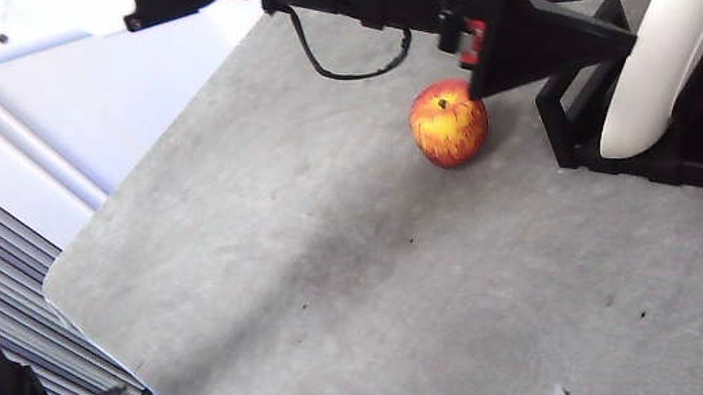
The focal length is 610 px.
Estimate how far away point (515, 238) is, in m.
0.503
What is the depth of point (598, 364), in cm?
41.4
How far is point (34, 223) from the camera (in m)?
1.448
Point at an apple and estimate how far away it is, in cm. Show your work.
Position in the image: (449, 125)
Edge pixels: (430, 85), (468, 161)
Apparent size = √((468 − 430)² + (161 − 85)²) = 85 px
Physical size ≈ 7.8 cm
Distance from the camera = focal length × physical size / apparent size = 610 × 7.8 / 85 = 56.0 cm
